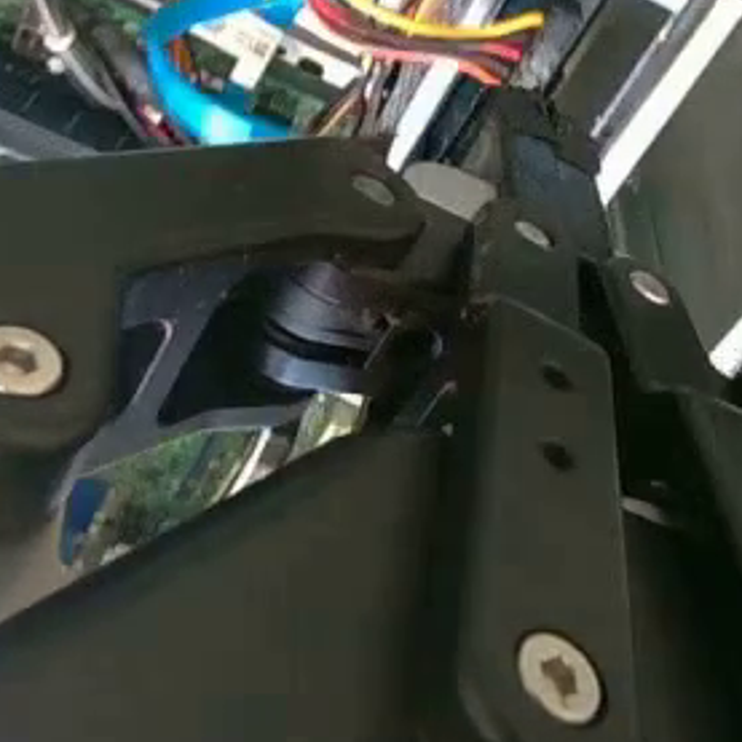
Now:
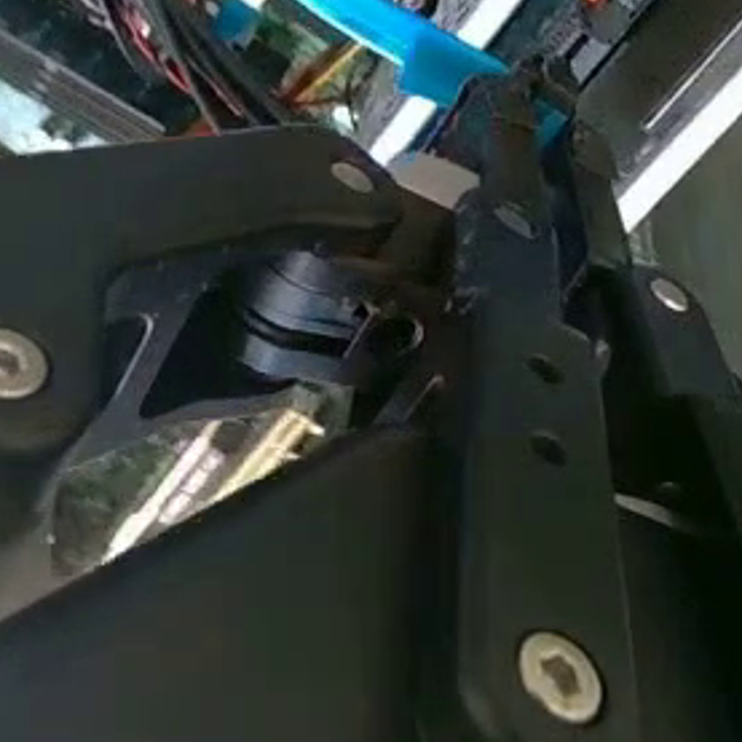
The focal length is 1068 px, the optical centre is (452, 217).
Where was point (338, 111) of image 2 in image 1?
hidden
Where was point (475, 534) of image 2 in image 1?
on the gripper
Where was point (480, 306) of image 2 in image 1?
on the gripper
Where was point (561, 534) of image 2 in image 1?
on the gripper
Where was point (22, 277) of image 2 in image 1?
on the gripper
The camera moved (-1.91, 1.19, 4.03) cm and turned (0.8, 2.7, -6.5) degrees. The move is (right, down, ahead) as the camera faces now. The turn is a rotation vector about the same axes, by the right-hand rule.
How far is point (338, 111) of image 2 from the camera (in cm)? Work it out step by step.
Match in image 1: hidden, so can't triangulate
Depth ≈ 27.4 cm
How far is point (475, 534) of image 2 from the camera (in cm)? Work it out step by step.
Match in image 1: it moves with the camera, so can't triangulate
Depth ≈ 7.0 cm
